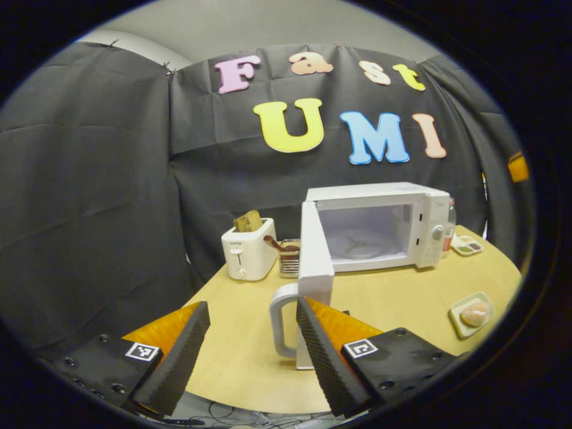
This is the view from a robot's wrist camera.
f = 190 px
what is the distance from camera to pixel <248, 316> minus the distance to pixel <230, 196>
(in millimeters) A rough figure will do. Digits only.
-488

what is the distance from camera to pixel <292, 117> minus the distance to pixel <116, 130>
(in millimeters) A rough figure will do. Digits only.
356

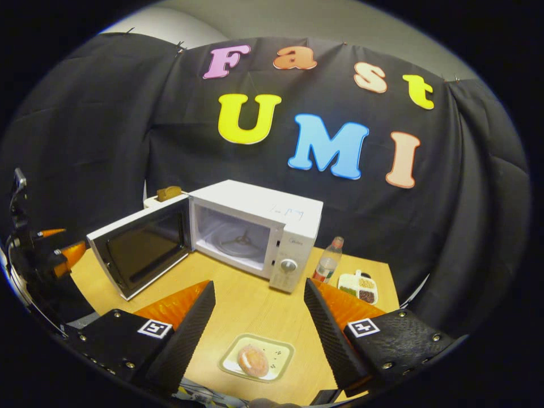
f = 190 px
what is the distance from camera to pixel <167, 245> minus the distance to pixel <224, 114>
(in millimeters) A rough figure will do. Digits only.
-342

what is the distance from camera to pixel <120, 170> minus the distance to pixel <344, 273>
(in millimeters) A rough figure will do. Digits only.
137

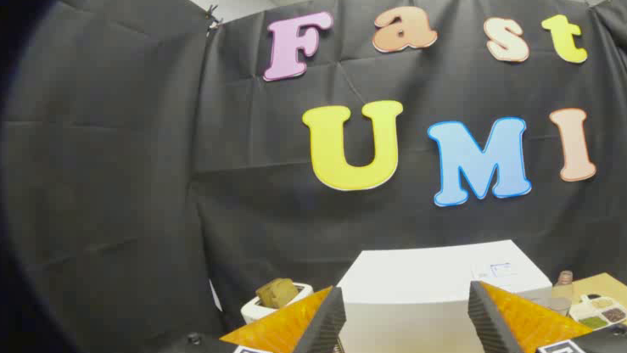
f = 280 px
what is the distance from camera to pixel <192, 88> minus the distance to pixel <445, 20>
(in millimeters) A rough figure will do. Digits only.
196

